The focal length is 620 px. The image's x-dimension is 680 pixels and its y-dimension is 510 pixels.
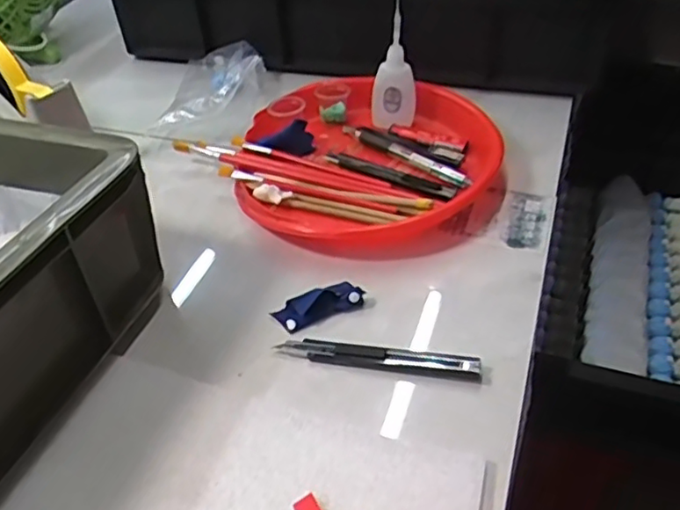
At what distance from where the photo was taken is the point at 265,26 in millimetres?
732

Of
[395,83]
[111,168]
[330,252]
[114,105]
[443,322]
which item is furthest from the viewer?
[114,105]

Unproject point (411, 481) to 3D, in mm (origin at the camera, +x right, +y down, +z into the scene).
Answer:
(41, 131, 362)

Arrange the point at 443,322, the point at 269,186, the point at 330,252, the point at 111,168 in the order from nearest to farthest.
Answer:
1. the point at 111,168
2. the point at 443,322
3. the point at 330,252
4. the point at 269,186

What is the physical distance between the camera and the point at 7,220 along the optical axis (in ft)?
1.65

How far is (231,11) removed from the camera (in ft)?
2.40

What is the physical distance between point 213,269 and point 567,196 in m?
0.56

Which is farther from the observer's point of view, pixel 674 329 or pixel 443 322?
pixel 674 329

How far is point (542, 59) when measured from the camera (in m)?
0.63

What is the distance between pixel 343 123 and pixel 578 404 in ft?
1.21

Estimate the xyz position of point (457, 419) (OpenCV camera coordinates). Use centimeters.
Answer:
(7.4, 10.4, 39.4)

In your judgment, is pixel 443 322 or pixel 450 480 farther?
pixel 443 322

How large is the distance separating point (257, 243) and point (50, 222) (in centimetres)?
19.8

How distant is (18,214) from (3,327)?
0.16 meters

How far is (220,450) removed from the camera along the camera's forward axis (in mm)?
382

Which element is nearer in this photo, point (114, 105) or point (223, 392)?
point (223, 392)

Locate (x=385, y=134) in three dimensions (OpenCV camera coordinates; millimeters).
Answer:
(45, -120, 623)

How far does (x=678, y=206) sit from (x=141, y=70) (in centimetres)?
71.6

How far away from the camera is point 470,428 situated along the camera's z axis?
38.8 cm

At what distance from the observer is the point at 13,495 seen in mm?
371

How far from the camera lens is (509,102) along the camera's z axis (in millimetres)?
676

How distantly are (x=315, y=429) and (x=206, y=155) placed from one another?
0.33 metres

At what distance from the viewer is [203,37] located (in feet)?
2.51
